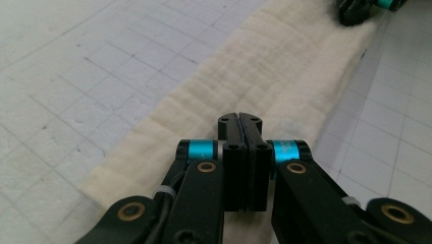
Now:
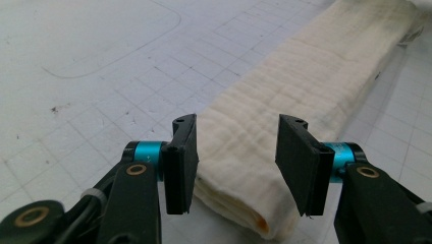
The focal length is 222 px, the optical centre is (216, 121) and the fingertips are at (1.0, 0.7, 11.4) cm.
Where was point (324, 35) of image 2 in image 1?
[303, 9]
